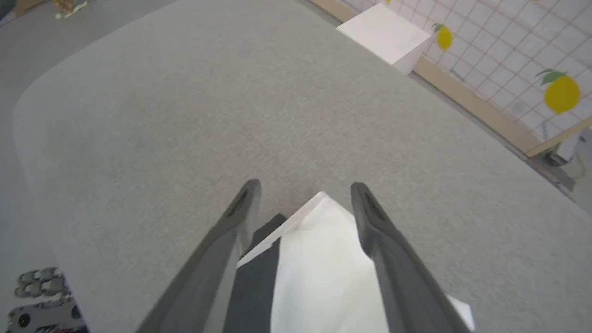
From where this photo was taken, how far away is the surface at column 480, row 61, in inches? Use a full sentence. Seen from the camera, the surface at column 480, row 61 lies at a depth of 25.4 inches.
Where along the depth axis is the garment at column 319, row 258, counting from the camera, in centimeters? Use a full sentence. Seen from the camera, the garment at column 319, row 258 lies at a depth of 21.0 centimeters.
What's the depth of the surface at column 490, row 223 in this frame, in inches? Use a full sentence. Looking through the camera, the surface at column 490, row 223 is about 9.2 inches away.
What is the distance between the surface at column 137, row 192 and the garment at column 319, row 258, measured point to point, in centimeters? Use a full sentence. The surface at column 137, row 192 and the garment at column 319, row 258 sit about 20.9 centimeters from each other.
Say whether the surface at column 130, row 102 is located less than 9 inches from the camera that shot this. nope
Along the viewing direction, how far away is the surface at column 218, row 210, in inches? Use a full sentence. The depth of the surface at column 218, row 210 is 9.2 inches.
